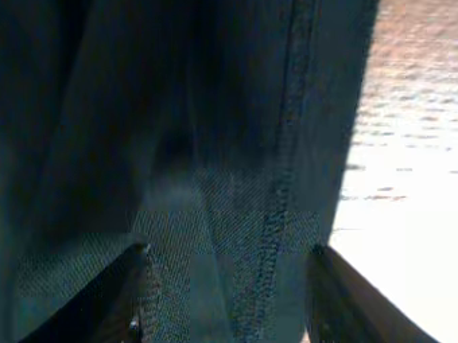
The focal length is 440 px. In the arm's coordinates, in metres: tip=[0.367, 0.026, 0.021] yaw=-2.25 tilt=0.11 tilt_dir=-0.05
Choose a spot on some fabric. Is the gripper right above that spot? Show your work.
Fabric: pixel (6, 69)
Where the gripper would land: (236, 197)
Offset right in the image ~ -0.062 m
Offset up in the image ~ 0.035 m
Image right, in the arm's axes = (cos(yaw), sin(yaw)) = (cos(-2.25), sin(-2.25)) = (-0.628, -0.778)
Image up, in the arm's axes = (-sin(yaw), cos(yaw)) = (0.778, -0.628)
Move = offset right * image right + offset up * image up = -0.062 * (-0.628, -0.778) + 0.035 * (0.778, -0.628) = (0.066, 0.026) m
Target = tip + move = (0.367, 0.026) + (0.066, 0.026) = (0.433, 0.052) m
Length of the move = sqrt(0.066**2 + 0.026**2) = 0.071 m
Lined up (within 0.02 m)? 0.071 >= 0.02, so no
